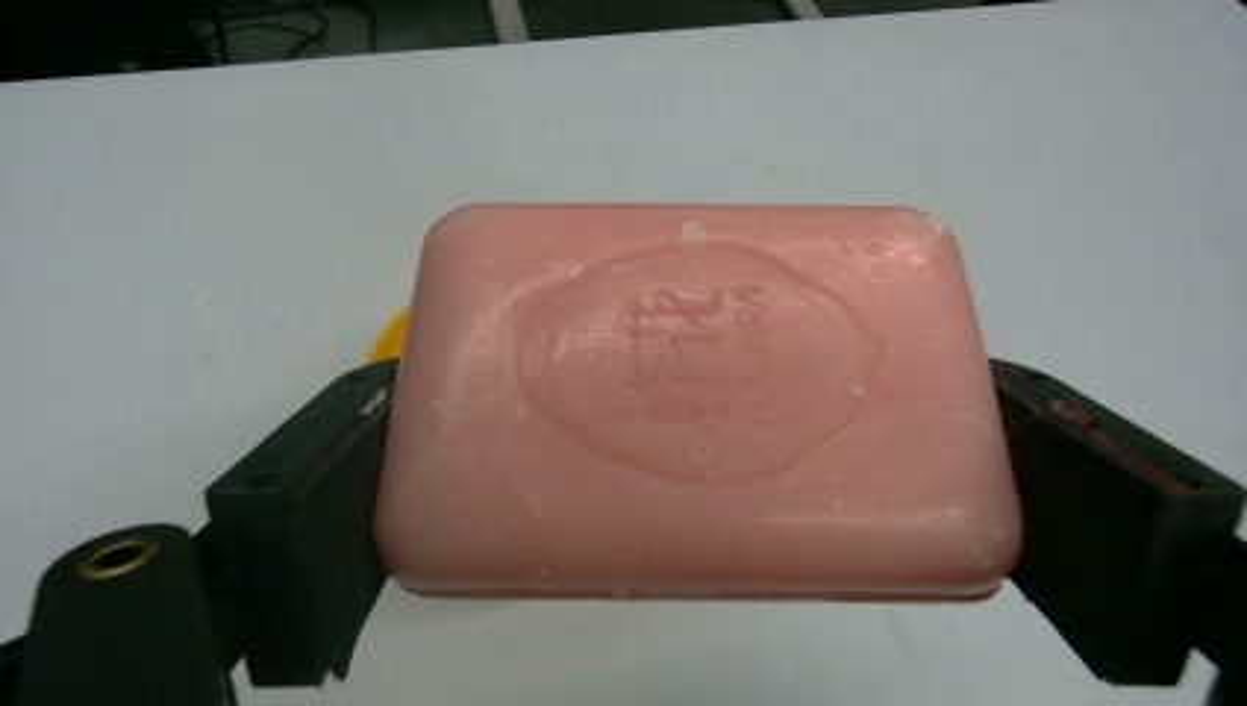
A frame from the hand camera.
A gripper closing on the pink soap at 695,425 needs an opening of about 5 centimetres.
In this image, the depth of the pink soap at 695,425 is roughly 7 centimetres.
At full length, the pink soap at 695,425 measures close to 7 centimetres.
